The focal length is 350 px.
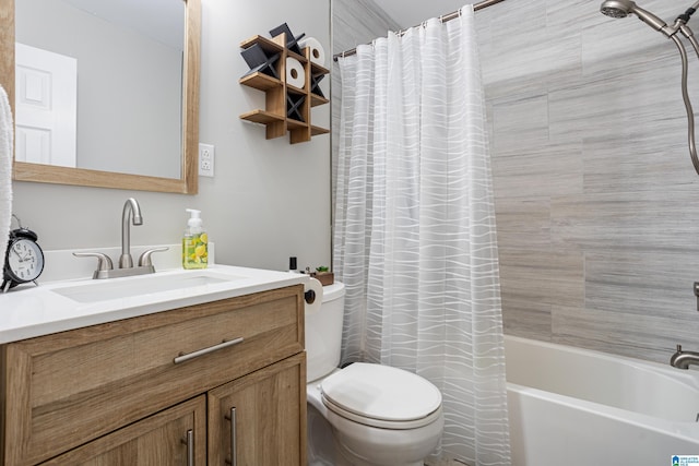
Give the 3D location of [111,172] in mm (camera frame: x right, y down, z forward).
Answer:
(-726, -184, 1062)

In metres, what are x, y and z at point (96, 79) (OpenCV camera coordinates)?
(-0.75, -0.46, 1.04)

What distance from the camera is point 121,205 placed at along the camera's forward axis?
3.56 ft

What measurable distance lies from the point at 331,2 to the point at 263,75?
35.7 inches

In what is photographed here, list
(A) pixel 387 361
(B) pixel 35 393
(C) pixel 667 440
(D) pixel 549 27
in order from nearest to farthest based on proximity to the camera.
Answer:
(B) pixel 35 393 → (C) pixel 667 440 → (A) pixel 387 361 → (D) pixel 549 27

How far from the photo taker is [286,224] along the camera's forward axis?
1.65 m

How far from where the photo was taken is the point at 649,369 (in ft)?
4.92

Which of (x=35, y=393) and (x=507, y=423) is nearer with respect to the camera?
(x=35, y=393)

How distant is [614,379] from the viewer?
159 cm

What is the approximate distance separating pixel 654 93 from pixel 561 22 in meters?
0.58

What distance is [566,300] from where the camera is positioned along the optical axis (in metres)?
1.82

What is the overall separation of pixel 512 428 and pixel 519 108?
1617mm

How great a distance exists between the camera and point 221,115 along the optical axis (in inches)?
53.4

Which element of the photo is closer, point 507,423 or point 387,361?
point 507,423

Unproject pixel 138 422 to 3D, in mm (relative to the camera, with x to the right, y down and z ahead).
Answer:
(-375, 337, 617)

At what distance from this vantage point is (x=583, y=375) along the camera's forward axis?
1.67m

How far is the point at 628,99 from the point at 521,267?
958 mm

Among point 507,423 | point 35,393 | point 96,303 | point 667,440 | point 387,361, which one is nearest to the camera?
point 35,393

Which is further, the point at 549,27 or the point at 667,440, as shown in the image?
the point at 549,27

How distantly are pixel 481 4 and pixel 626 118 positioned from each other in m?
0.90

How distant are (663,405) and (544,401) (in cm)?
63

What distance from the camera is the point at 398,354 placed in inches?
58.4

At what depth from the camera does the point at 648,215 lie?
1617mm
